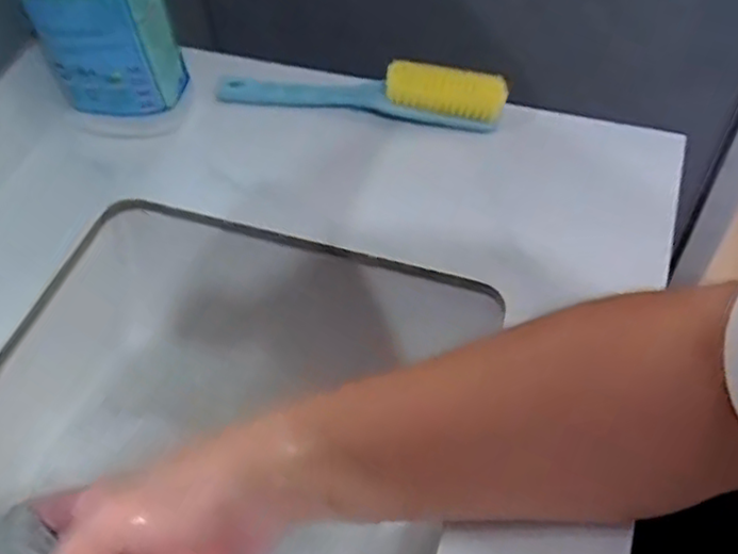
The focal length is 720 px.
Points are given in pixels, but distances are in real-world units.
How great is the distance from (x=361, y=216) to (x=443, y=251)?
2.50 inches

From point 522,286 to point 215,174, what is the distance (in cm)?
24.3

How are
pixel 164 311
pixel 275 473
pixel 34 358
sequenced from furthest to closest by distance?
pixel 164 311 → pixel 34 358 → pixel 275 473

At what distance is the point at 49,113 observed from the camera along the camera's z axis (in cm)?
51.9

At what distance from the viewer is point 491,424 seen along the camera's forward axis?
32.9 centimetres

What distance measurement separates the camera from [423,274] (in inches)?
19.00

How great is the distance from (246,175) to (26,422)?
0.767 ft

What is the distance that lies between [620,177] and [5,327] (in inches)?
17.65

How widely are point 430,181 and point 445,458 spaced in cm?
22.9

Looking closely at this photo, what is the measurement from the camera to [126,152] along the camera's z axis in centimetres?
54.4

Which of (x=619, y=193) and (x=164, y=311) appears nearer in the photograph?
(x=619, y=193)

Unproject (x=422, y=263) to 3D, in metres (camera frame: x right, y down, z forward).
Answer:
(0.035, -0.009, 0.480)

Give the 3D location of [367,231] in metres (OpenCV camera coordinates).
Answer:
(-0.001, -0.031, 0.496)

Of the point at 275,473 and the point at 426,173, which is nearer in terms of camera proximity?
the point at 275,473

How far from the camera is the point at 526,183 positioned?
509 millimetres

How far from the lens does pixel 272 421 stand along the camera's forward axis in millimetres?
327

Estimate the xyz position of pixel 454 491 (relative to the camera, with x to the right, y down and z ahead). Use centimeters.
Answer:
(4.0, 10.2, 34.3)

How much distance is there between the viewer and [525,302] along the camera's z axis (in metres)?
0.463

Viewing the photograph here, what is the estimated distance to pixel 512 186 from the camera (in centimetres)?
50.8

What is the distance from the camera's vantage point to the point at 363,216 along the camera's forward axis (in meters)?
0.500

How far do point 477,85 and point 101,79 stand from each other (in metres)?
0.280

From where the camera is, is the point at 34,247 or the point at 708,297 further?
the point at 34,247

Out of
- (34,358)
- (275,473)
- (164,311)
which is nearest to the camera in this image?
(275,473)
